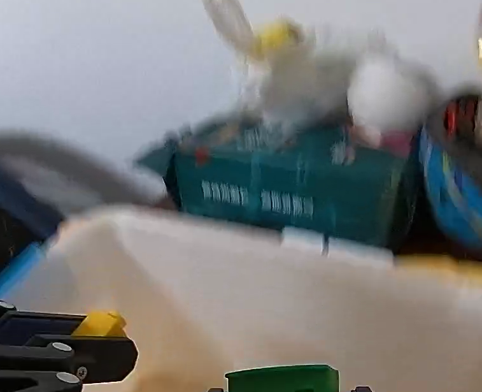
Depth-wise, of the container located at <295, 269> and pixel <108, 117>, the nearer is the container located at <295, 269>.
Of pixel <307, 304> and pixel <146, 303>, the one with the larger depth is pixel <146, 303>.
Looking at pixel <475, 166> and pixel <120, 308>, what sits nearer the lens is pixel <120, 308>.
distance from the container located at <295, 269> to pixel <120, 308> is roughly thirteen centimetres
